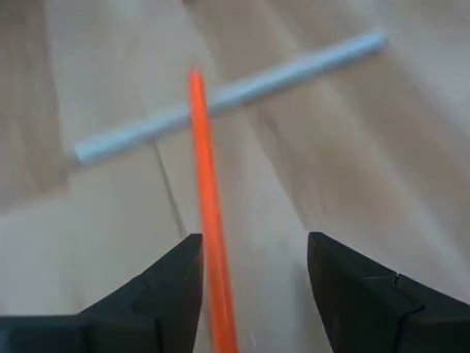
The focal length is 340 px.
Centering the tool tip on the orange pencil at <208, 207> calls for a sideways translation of 17 millimetres left.
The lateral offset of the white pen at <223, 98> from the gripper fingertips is 11 millimetres left.
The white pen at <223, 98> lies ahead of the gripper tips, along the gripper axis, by 77 millimetres.
